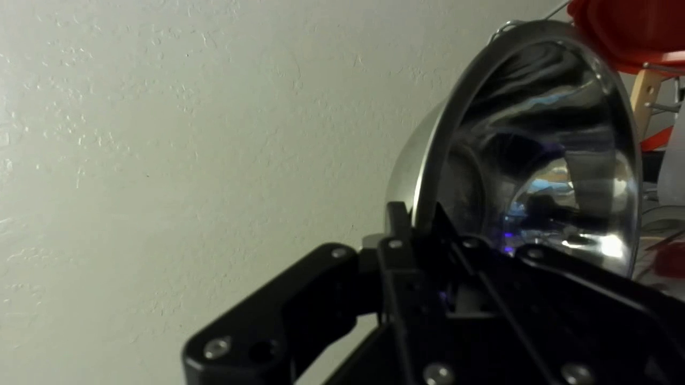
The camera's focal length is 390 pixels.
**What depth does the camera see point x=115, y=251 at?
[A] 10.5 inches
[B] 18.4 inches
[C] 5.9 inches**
[B] 18.4 inches

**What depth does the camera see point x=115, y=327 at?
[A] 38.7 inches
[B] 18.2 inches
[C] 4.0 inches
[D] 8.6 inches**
[B] 18.2 inches

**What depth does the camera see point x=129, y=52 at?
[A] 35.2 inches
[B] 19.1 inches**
[B] 19.1 inches

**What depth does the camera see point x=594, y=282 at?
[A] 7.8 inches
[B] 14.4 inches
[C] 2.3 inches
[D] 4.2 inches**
[D] 4.2 inches

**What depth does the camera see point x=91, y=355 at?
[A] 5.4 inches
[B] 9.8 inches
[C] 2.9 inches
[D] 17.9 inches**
[D] 17.9 inches

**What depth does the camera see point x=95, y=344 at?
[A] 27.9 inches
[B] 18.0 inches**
[B] 18.0 inches

